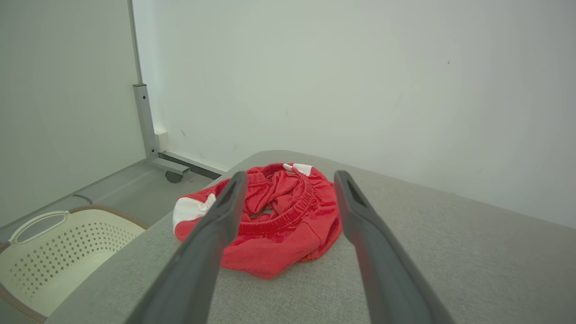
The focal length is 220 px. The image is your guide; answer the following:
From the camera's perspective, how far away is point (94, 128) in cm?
66.1

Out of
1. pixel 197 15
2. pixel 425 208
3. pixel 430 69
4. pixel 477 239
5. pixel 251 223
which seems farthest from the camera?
pixel 197 15

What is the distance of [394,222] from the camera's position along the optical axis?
29.6 centimetres

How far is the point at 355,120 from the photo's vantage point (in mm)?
626

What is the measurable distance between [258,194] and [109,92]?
2.254 feet

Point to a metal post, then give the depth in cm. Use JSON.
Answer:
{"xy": [144, 121], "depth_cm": 80.7}

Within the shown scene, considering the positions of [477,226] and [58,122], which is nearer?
[477,226]

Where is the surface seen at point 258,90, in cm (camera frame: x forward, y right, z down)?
(70.6, -8.8, -20.7)

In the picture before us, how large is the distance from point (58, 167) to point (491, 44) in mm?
1135

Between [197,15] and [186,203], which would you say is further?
[197,15]

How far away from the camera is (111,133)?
0.718m

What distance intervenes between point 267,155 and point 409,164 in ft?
1.344

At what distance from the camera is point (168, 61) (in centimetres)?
79.8

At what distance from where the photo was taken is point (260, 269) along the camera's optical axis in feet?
0.656

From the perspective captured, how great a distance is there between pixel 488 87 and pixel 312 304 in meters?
0.605

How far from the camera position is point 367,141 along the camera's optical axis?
0.634 meters

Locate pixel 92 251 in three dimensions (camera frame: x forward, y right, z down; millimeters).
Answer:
(598, -544, 274)

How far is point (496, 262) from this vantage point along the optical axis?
24.8 cm
